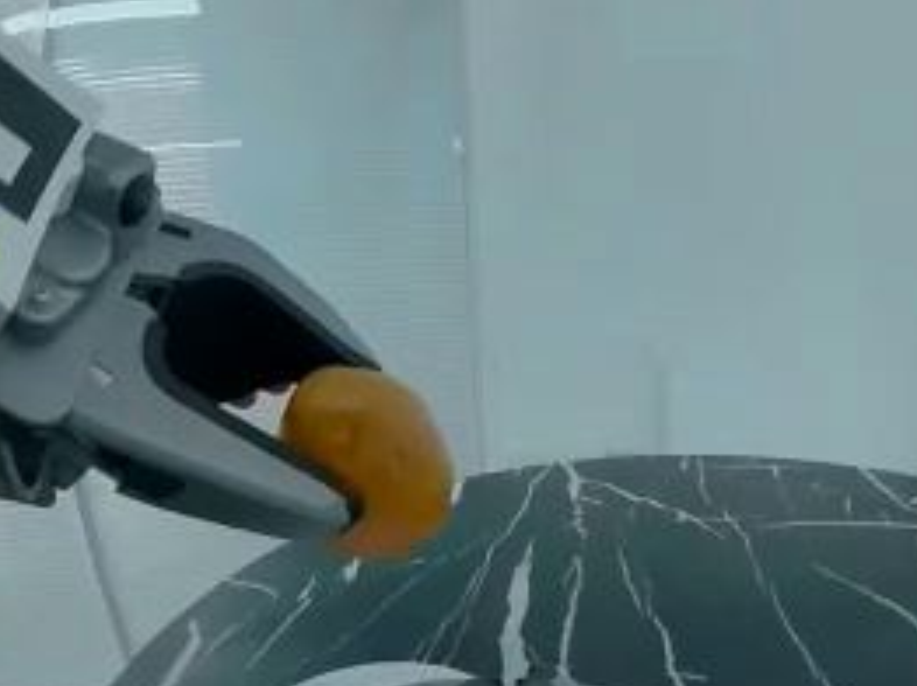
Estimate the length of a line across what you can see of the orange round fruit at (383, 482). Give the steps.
Physical size: about 7.3 cm
Opposite edges: (329, 368), (415, 548)
Apparent size = sqrt((415 - 329)^2 + (548 - 368)^2) = 199 px
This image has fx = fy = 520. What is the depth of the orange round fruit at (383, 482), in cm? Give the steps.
Distance = focal length * physical size / apparent size = 520 * 7.3 / 199 = 19.1 cm
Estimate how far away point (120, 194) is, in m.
0.126
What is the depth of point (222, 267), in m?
0.178
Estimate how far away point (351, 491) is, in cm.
17.4
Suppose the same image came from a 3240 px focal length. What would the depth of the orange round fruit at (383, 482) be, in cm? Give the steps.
Distance = focal length * physical size / apparent size = 3240 * 7.3 / 199 = 118.9 cm
